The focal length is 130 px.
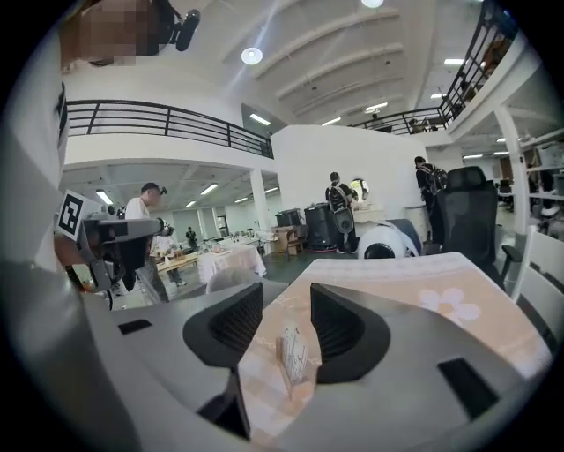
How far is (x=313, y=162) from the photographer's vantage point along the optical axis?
3379 mm

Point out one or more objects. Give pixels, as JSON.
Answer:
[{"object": "card holder", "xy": [293, 357]}]

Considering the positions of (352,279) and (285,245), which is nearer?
(352,279)

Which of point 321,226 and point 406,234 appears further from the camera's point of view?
point 321,226

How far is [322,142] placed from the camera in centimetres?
311.3

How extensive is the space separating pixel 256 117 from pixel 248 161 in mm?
3340

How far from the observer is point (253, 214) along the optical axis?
7.347 meters

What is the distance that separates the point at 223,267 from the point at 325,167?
10.429ft

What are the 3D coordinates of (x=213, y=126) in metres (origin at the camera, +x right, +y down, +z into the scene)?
(-1.841, -2.500, 2.812)

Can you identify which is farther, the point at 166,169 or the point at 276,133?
the point at 276,133

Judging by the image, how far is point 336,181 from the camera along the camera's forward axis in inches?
92.65

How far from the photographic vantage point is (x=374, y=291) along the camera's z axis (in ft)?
1.100

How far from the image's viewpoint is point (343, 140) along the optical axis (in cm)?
279.9

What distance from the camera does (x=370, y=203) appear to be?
2.714 m

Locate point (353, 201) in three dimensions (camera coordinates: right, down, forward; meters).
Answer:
(1.654, -0.493, 2.949)

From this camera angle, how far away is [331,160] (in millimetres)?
3076

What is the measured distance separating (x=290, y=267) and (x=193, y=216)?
6390 millimetres

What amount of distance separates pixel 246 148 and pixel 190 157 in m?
1.896
